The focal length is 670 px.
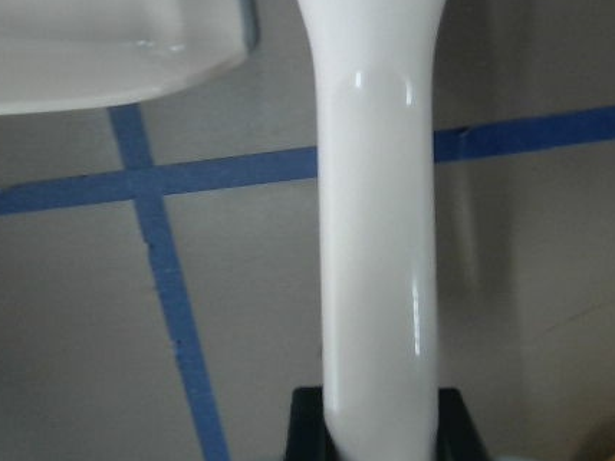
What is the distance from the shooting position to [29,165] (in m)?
0.209

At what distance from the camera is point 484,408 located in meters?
0.229

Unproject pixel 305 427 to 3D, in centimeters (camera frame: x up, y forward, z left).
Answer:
(-4.1, 14.0, 0.0)

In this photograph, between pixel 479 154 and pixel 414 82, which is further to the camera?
pixel 479 154

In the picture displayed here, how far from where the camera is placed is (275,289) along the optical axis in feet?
0.715

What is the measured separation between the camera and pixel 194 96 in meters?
0.194

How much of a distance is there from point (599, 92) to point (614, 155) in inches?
0.77

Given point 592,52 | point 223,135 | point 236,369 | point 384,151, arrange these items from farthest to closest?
point 236,369
point 223,135
point 592,52
point 384,151

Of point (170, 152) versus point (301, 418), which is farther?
point (170, 152)

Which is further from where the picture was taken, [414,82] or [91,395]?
[91,395]

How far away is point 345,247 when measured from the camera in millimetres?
133

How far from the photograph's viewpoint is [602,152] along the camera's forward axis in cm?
18.9

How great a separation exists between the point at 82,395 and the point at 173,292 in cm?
5.7

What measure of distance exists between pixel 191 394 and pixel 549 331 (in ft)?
0.404

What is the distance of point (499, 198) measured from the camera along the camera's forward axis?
0.649ft

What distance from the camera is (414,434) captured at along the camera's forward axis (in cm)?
13.1

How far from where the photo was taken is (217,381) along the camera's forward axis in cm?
23.5

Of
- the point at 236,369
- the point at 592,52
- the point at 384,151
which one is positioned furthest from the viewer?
the point at 236,369

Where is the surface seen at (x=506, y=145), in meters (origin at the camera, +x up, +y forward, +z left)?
(0.025, 0.191, -0.058)

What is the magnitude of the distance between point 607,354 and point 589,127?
0.254 ft

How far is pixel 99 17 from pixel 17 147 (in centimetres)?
5.3

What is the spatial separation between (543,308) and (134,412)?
0.146 metres

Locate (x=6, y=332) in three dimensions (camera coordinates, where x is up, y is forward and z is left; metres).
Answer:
(-0.035, 0.235, 0.104)
